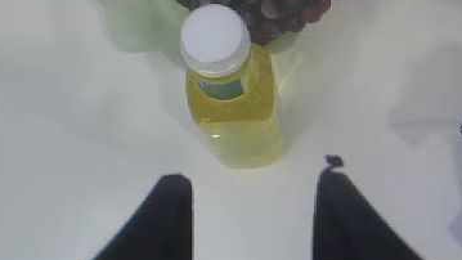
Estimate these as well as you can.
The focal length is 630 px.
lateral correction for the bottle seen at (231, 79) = left
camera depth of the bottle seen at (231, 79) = 0.388m
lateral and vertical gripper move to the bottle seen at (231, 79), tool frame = left: 0.011m; down: 0.079m
